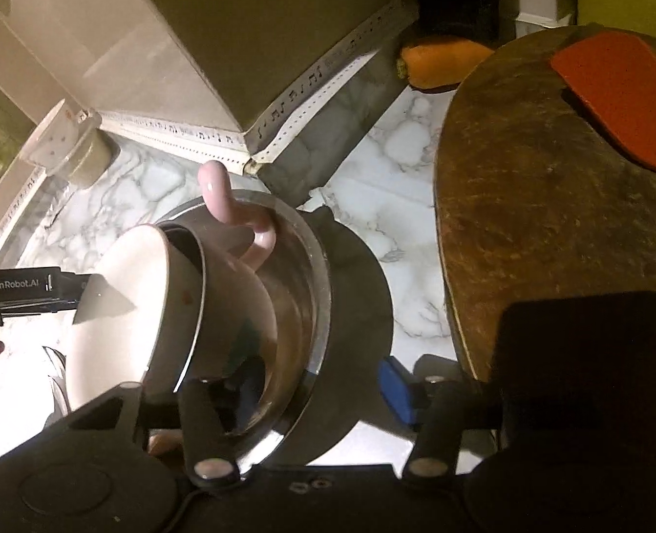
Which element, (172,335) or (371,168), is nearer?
(172,335)

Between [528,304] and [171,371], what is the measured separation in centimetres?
13.4

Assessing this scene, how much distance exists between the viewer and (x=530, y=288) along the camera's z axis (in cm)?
12.8

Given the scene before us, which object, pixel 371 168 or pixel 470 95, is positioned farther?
pixel 371 168

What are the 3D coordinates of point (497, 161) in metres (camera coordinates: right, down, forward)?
(0.083, -0.052, 0.160)

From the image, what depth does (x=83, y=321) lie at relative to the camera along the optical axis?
0.15m

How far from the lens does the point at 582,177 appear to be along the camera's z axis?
0.14 meters

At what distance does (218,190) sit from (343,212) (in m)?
0.10

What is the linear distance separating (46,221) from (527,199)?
0.67m

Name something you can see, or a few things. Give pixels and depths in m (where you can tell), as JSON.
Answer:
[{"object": "wooden board", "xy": [575, 220], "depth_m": 0.132}, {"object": "steel bowl", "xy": [302, 288]}, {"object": "pink handled bowl", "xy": [136, 308]}, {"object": "red spatula", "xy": [634, 113]}, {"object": "carrot", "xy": [443, 61], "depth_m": 0.258}]

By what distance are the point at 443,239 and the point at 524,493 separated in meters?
0.12

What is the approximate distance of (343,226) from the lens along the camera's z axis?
0.822ft

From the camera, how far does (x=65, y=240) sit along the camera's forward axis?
41.6 cm

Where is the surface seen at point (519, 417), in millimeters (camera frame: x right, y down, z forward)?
(44, 34, 69)

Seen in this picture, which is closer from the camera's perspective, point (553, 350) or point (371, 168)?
point (553, 350)

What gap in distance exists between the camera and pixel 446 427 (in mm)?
69

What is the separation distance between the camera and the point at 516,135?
0.16 meters

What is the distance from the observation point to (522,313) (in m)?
0.12
